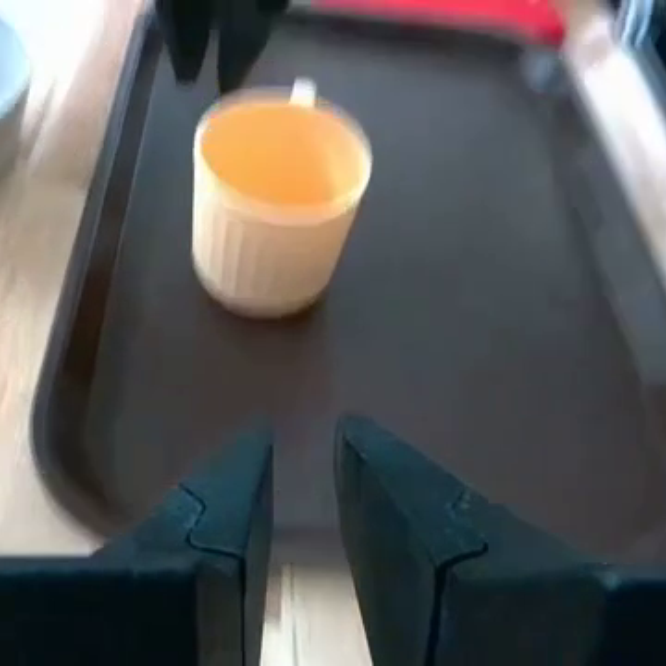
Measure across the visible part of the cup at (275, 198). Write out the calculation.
Physical size: about 7.9 cm
Endpoints: (195, 198), (359, 198)
Size in the image = 359 - 195 = 164 px
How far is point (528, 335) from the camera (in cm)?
36.0
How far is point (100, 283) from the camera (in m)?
0.339
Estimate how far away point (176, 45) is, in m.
0.263
